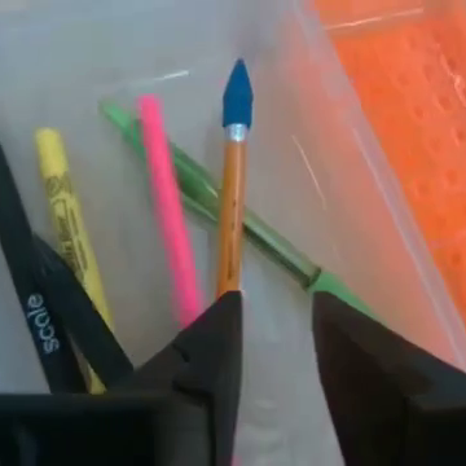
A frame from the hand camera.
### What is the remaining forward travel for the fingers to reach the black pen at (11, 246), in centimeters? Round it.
3

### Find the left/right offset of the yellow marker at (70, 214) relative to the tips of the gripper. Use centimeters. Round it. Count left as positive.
+7

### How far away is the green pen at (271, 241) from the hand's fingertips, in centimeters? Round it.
5

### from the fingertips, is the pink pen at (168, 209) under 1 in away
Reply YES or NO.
NO.

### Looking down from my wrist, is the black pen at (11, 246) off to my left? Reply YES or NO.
YES.

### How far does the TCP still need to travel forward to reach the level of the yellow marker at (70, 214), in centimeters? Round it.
3

